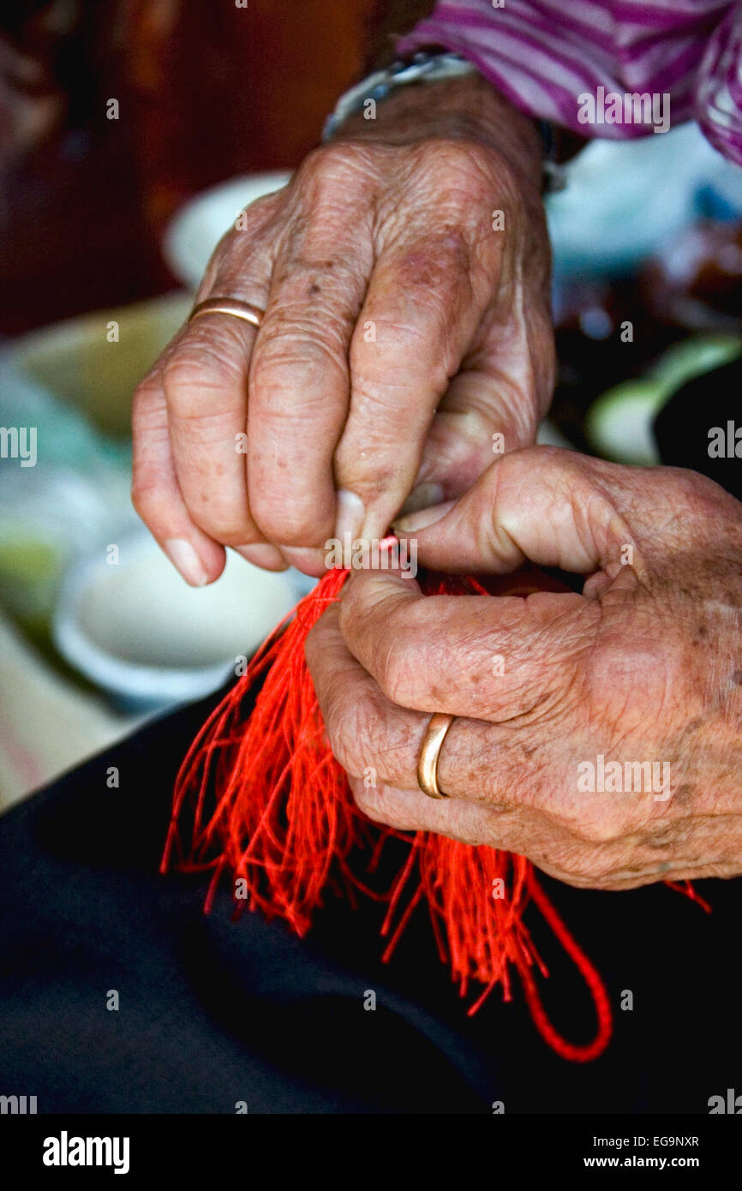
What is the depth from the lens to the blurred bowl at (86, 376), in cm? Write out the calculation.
Edge pixels: (184, 292), (115, 439)
Real span across the view ~ 6.3 cm
Span in the image = sqrt((184 - 115)**2 + (439 - 292)**2) = 162 px
Focal length ~ 2860 px
Depth = focal length * real span / span in the image = 2860 * 6.3 / 162 = 111.2 cm
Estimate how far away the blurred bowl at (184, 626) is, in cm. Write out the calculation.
Edge pixels: (67, 574), (260, 644)
Real span across the view ~ 6.0 cm
Span in the image = sqrt((260 - 67)**2 + (644 - 574)**2) = 205 px
Depth = focal length * real span / span in the image = 2860 * 6.0 / 205 = 83.7 cm
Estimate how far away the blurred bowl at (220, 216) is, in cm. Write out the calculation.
Edge pixels: (280, 171), (183, 285)
Real span across the view ~ 5.6 cm
Span in the image = sqrt((280 - 183)**2 + (285 - 171)**2) = 150 px
Depth = focal length * real span / span in the image = 2860 * 5.6 / 150 = 106.8 cm
